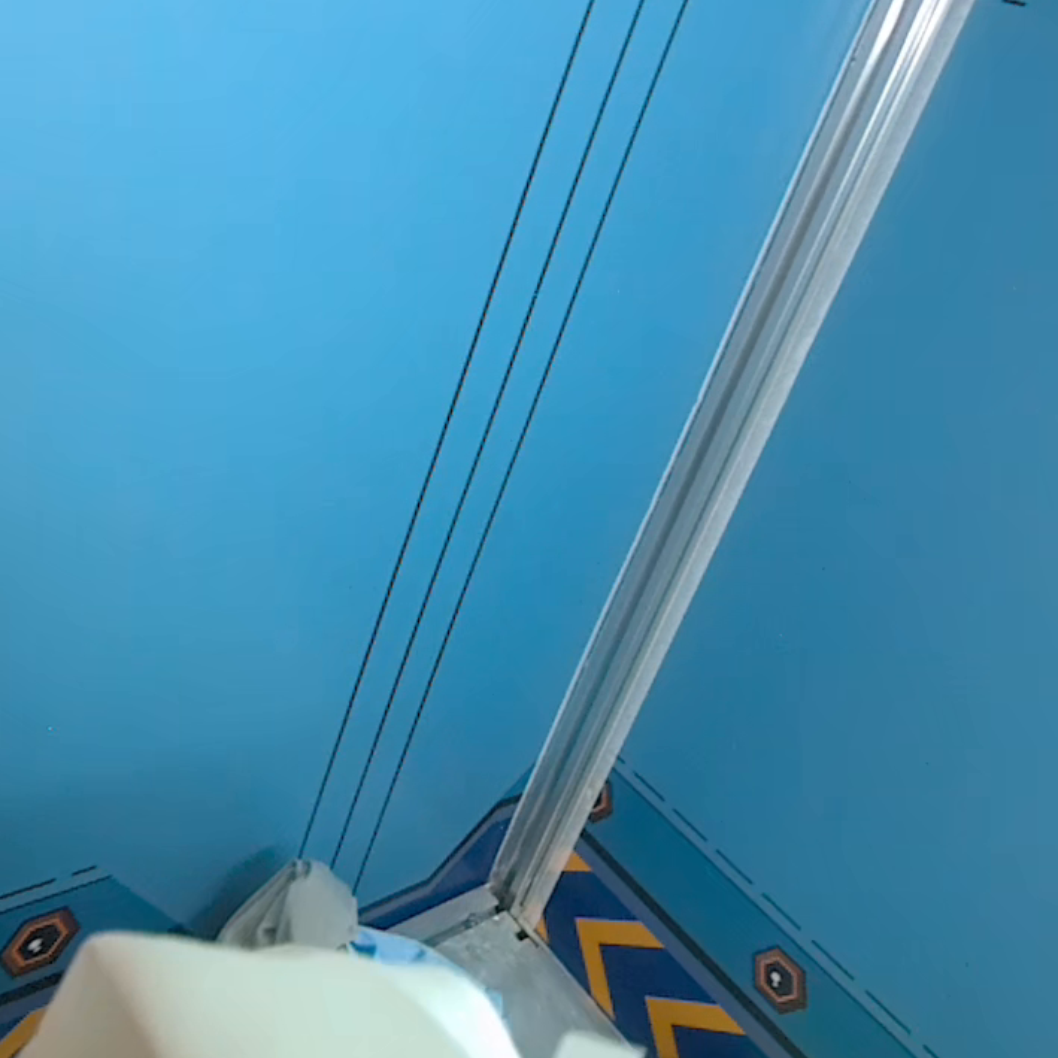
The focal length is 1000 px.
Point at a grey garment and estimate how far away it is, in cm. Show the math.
Pixel: (302, 912)
Endpoints: (244, 903), (356, 905)
Apparent span = sqrt((356 - 244)**2 + (905 - 903)**2) = 112 px
True span ~ 7.3 cm
Distance = focal length * true span / apparent span = 1000 * 7.3 / 112 = 65.2 cm
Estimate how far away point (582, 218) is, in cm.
57.7
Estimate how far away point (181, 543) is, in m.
0.499
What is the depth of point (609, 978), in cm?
87.0
